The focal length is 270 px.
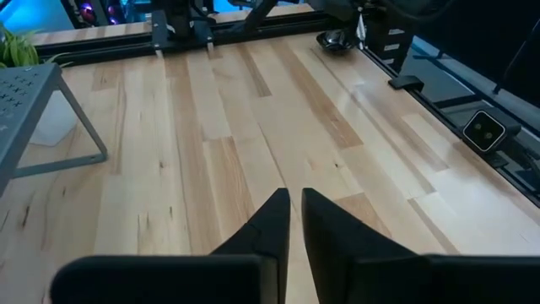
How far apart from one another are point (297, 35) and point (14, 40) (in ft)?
1.62

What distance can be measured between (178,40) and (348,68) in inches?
13.68

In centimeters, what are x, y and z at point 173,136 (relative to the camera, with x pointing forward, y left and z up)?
(39.7, 14.3, 2.7)

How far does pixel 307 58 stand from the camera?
1.809 feet

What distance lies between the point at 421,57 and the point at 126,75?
234.3 centimetres

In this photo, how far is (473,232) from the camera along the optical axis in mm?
292

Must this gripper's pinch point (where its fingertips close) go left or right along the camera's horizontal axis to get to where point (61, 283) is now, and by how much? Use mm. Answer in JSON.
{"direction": "left", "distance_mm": 38}

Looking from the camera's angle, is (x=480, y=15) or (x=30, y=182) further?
(x=480, y=15)

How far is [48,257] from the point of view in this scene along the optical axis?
0.901 feet

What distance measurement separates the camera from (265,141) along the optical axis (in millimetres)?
390

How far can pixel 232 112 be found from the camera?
17.09 inches

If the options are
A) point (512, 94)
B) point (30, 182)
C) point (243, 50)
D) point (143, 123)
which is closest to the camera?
point (30, 182)

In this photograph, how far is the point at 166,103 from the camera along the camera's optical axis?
45.2cm

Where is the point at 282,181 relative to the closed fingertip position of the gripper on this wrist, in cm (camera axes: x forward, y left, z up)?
(23.1, -0.3, -1.5)

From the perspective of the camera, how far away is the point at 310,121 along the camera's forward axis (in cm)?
42.0

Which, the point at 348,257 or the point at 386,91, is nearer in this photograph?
the point at 348,257

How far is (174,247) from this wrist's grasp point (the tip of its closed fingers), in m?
0.22

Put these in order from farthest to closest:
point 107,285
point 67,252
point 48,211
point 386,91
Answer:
point 386,91, point 48,211, point 67,252, point 107,285

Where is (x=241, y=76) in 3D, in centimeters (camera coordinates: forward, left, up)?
(50.7, 5.6, 14.5)

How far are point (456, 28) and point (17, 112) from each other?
2551mm

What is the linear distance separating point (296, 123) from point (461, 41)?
7.335 ft

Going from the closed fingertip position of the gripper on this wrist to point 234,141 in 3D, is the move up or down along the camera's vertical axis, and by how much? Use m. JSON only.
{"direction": "up", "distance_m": 0.038}

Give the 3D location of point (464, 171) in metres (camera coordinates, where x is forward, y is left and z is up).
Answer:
(0.351, -0.250, -0.021)

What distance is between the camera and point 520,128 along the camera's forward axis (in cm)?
33.3

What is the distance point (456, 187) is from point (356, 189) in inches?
4.88

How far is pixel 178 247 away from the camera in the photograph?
28.3 cm

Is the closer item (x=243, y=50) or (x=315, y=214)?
(x=315, y=214)
